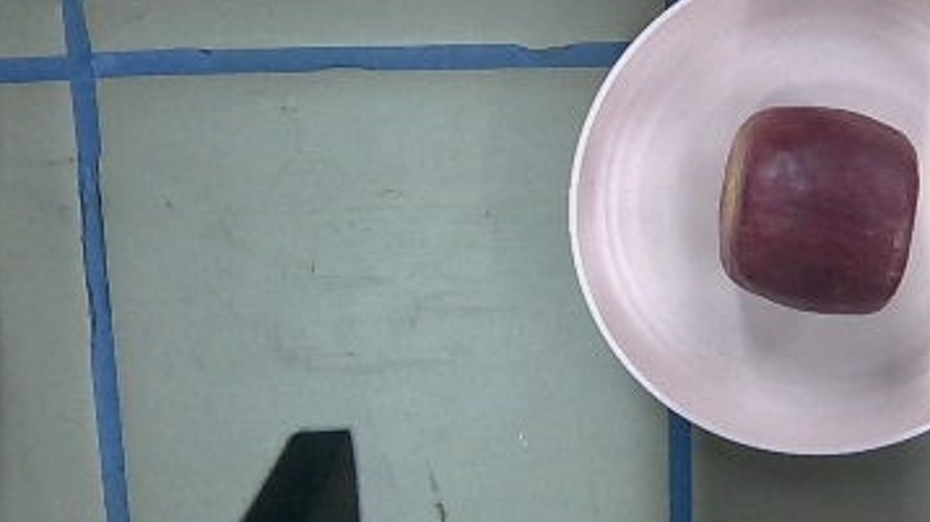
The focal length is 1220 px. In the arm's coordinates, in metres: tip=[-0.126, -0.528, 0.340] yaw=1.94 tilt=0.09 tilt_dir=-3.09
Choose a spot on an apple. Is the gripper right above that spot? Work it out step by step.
Apple: pixel (822, 183)
Spot straight below the gripper: (657, 161)
Gap right in the picture ~ 0.055 m
Gap up in the picture ~ 0.000 m
Picture right, in the arm's axes = (cos(yaw), sin(yaw)) = (cos(1.94), sin(1.94)) = (-0.361, 0.933)
Picture up, in the arm's axes = (-sin(yaw), cos(yaw)) = (-0.933, -0.361)
Move = gap right * picture right + gap up * picture up = 0.055 * (-0.361, 0.933) + 0.000 * (-0.933, -0.361) = (-0.020, 0.051) m
New position = tip + move = (-0.126, -0.528) + (-0.020, 0.051) = (-0.146, -0.477) m
Distance to move = sqrt((-0.020)**2 + 0.051**2) = 0.055 m
Lined up (within 0.02 m)? 0.055 >= 0.02, so no
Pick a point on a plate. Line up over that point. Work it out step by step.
Plate: pixel (874, 37)
Spot straight below the gripper: (657, 161)
Gap right in the picture ~ 0.086 m
Gap up in the picture ~ 0.048 m
Picture right, in the arm's axes = (cos(yaw), sin(yaw)) = (cos(1.94), sin(1.94)) = (-0.361, 0.933)
Picture up, in the arm's axes = (-sin(yaw), cos(yaw)) = (-0.933, -0.361)
Move = gap right * picture right + gap up * picture up = 0.086 * (-0.361, 0.933) + 0.048 * (-0.933, -0.361) = (-0.076, 0.063) m
New position = tip + move = (-0.126, -0.528) + (-0.076, 0.063) = (-0.202, -0.465) m
Distance to move = sqrt((-0.076)**2 + 0.063**2) = 0.099 m
Already lined up (within 0.02 m)? 0.099 >= 0.02, so no
